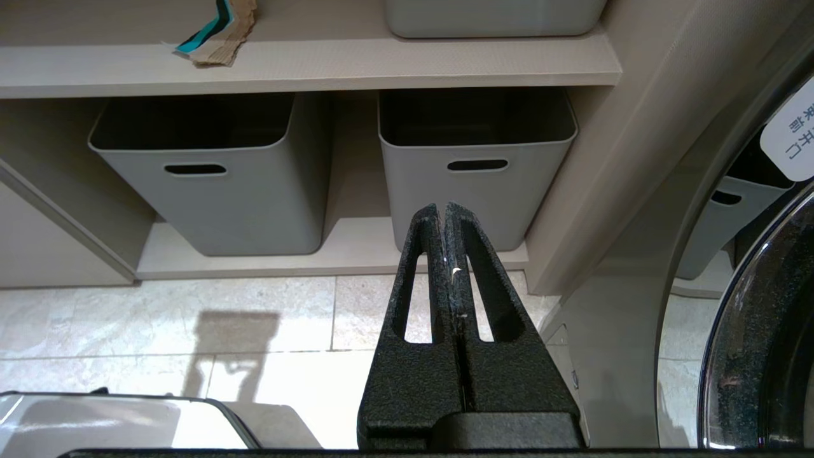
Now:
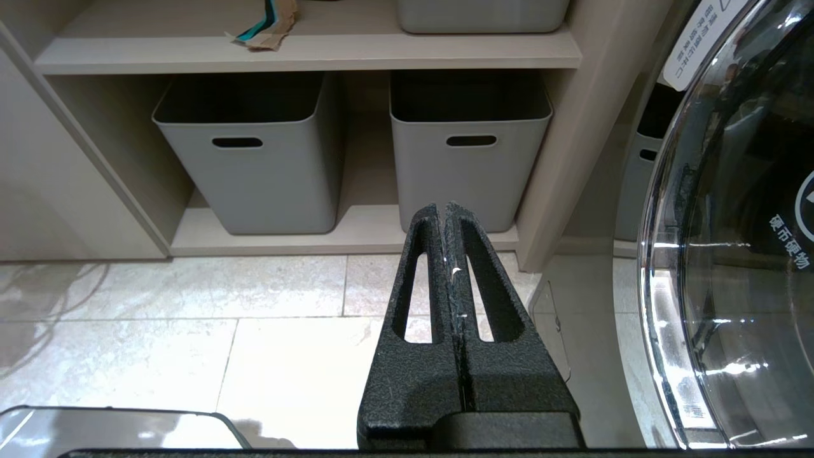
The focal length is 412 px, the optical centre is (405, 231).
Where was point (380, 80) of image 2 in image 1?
hidden
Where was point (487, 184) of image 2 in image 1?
[495, 207]
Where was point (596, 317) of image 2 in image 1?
[627, 400]
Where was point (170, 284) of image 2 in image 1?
[138, 313]
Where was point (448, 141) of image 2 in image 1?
[449, 166]
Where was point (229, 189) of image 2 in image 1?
[195, 215]
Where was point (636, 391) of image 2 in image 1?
out of view
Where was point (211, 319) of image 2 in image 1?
[185, 354]
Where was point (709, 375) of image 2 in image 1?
out of view
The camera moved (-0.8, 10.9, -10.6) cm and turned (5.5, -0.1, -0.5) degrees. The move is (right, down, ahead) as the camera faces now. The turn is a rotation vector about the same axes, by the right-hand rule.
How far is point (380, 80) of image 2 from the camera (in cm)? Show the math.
Same point in image 1: hidden, so can't triangulate
Estimated depth ≈ 101.3 cm
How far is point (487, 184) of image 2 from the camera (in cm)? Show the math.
Same point in image 1: (495, 207)
Lens distortion: small
Corrected for the turn = (495, 207) rotated by (-5.5, 0.1, 0.5) degrees = (496, 247)
Disparity in y = 247 − 184 = 63 px
Pixels from centre = 247 − 231 = 16 px
Depth = (focal length × move down − pixels from centre × move ahead) ÷ disparity = (412 × 10.9 − 16 × (-10.6)) ÷ 63 = (4490.8 − (-169.6)) ÷ 63 = 4660.4 ÷ 63 = 74.0 cm
